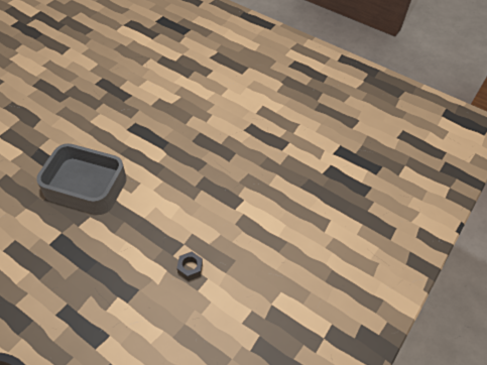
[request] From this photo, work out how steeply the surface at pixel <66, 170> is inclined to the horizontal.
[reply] 1 degree
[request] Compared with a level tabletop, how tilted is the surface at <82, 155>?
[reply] 88 degrees
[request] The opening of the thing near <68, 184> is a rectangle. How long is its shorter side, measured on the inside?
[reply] 6.0 cm
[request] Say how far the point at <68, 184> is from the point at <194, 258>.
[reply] 19.1 cm
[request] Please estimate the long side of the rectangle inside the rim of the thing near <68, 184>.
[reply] 8.2 cm
